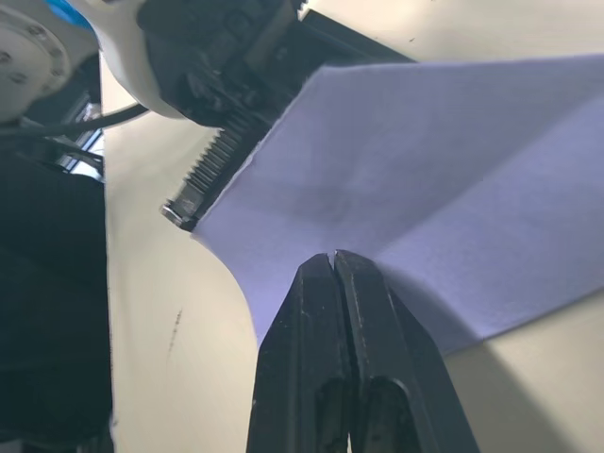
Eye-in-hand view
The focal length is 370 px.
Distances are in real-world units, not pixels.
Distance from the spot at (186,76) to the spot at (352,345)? 9.1 cm
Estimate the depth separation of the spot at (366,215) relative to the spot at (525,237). 2.1 cm
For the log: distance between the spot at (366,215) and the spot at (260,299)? 4.1 cm
